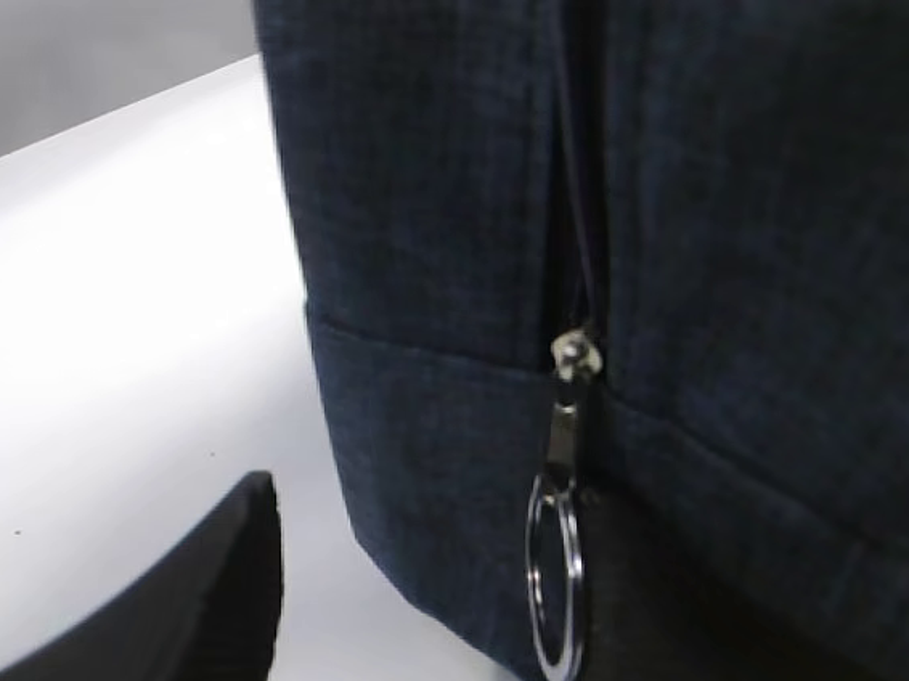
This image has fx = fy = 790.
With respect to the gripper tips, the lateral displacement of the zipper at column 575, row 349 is 0.02 m to the right.
